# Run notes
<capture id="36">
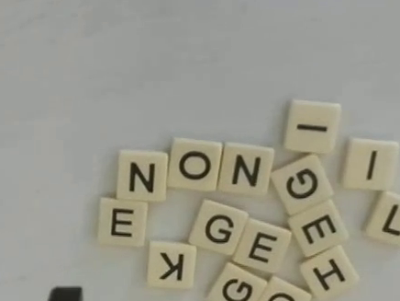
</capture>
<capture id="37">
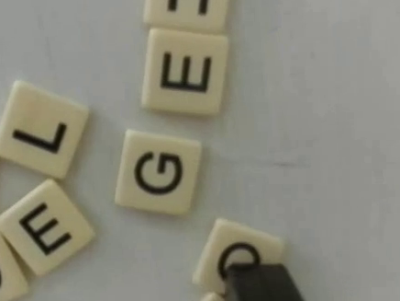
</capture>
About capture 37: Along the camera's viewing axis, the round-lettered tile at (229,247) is 17.6cm out.
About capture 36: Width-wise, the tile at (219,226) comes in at 1.9cm.
